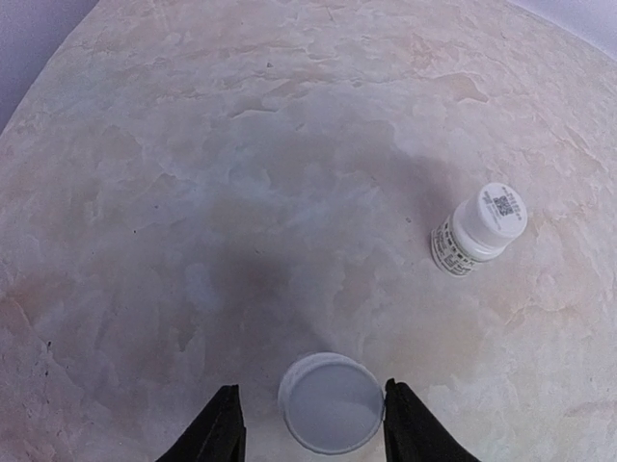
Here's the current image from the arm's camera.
Question: The spot at pixel (93, 319): less than 3 inches from camera? Answer yes or no.
Answer: No

Question: Tell me the depth offset from the spot at pixel (156, 319) to the spot at pixel (47, 33). [inches] Round it. Number only.
Answer: 3

Question: Which one is more in the foreground, the spot at pixel (146, 113) or the spot at pixel (127, 427)?
Answer: spot at pixel (127, 427)

Question: Work out how far the spot at pixel (442, 147) is from the camera's viewpoint. [inches] Round it. Number only.
Answer: 8

Question: Tell me how far it is between the spot at pixel (157, 30) and the spot at pixel (442, 147). [inches] Round it. Number only.
Answer: 9

Question: depth from camera for the spot at pixel (157, 30)
[inches] Round it. Number only.
Answer: 9

